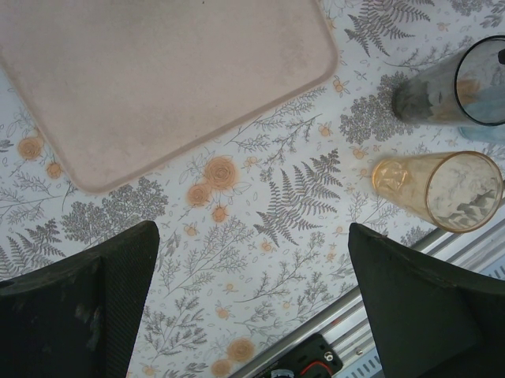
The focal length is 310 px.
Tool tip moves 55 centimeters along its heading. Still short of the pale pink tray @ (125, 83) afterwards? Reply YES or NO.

NO

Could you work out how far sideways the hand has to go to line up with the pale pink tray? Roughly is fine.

left by 16 centimeters

